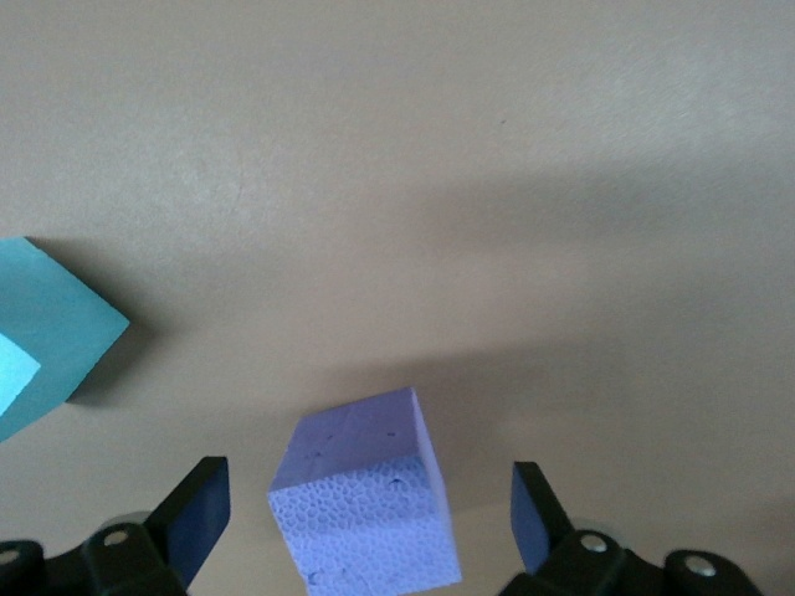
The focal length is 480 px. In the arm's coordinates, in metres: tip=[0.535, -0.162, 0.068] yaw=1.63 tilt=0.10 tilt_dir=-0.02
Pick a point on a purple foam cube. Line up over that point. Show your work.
Purple foam cube: pixel (367, 496)
Spot straight below the gripper: (375, 449)
Error right in the image ≈ -0.004 m
Error up in the image ≈ -0.014 m
Image right, in the arm's axes = (cos(yaw), sin(yaw)) = (cos(1.63), sin(1.63)) = (-0.059, 0.998)
Image up, in the arm's axes = (-sin(yaw), cos(yaw)) = (-0.998, -0.059)
Move = error right · image right + error up · image up = -0.004 · (-0.059, 0.998) + (-0.014) · (-0.998, -0.059) = (0.014, -0.003) m
Goal = tip + move = (0.535, -0.162) + (0.014, -0.003) = (0.549, -0.165) m
Distance to move = √(0.014² + (-0.003)²) = 0.014 m
Lined up before moving (within 0.02 m)? 0.014 < 0.02, so yes
